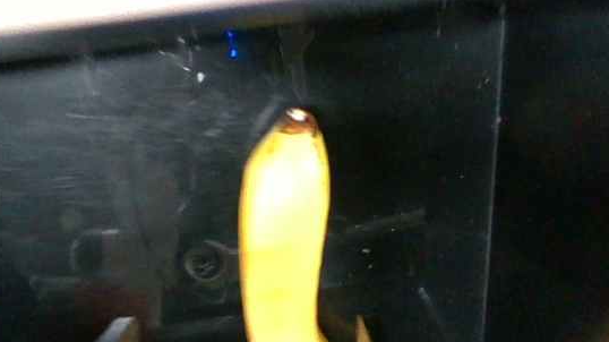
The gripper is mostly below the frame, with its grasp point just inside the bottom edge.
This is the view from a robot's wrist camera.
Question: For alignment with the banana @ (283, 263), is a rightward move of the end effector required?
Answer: yes

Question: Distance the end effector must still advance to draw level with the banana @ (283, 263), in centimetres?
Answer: 2.7 centimetres

